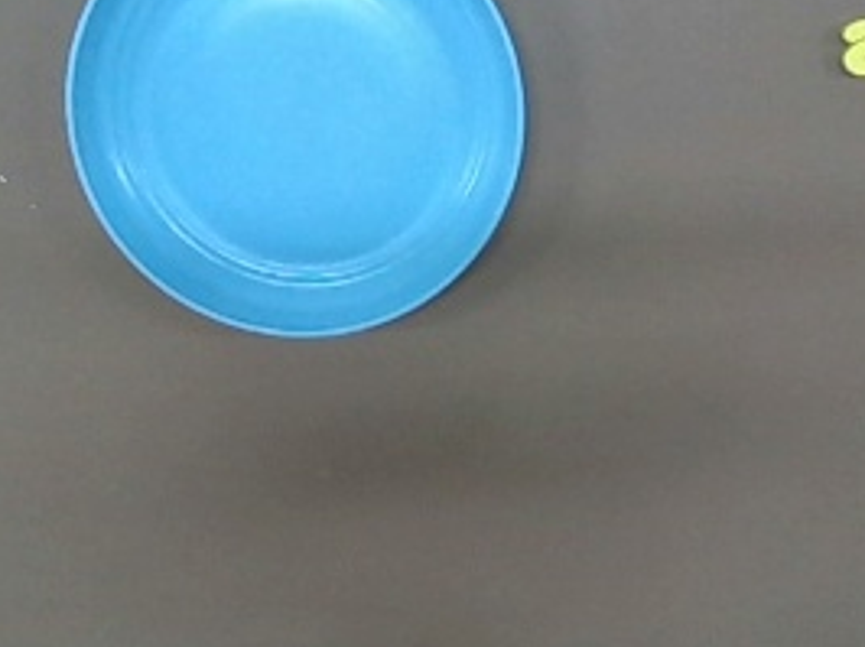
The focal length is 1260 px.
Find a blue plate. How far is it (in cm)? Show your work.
Position in the image: (291, 82)
Edges: (69, 110), (521, 110)
Span in the image = 521 - 69 = 452 px
True span ≈ 19.6 cm
Depth = focal length · true span / span in the image = 1260 · 19.6 / 452 = 54.6 cm
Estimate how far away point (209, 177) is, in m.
0.567
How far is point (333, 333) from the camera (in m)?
0.568
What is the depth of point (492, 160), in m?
0.559
